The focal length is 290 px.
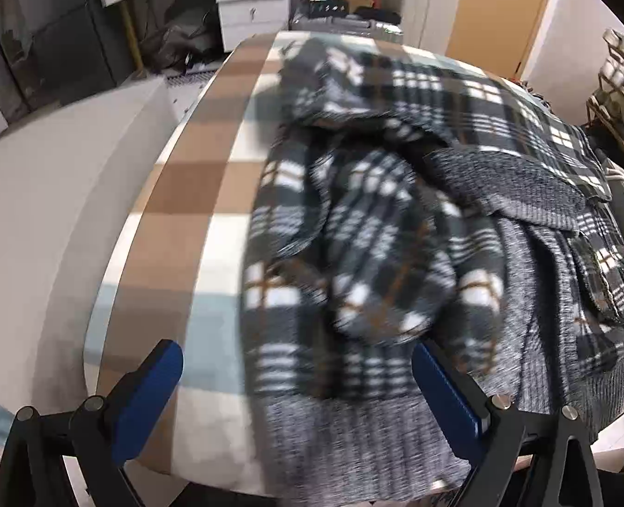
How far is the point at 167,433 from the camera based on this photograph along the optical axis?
127mm

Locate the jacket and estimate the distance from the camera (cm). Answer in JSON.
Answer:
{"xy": [388, 234], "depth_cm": 18.6}

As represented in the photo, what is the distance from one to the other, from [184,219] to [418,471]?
22.9 cm

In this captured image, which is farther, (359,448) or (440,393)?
(359,448)

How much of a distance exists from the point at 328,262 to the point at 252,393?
0.092 metres

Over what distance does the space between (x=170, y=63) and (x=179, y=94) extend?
356 millimetres

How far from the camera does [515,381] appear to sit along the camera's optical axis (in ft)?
0.485

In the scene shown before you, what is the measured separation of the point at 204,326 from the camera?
6.42 inches

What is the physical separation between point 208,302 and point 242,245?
46mm

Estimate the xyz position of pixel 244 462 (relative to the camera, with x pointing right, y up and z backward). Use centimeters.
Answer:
(-3.6, -11.6, -12.5)

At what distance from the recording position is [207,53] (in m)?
1.169

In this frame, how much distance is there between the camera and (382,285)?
0.168 metres

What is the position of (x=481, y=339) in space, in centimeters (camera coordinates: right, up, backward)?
(10.6, -5.2, -15.0)

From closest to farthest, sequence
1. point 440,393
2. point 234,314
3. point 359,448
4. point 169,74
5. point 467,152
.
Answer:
point 440,393
point 359,448
point 234,314
point 467,152
point 169,74

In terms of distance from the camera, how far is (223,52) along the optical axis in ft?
3.936

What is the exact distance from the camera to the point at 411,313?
0.522 feet

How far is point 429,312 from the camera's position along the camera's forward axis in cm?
15.9

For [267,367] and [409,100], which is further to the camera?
[409,100]
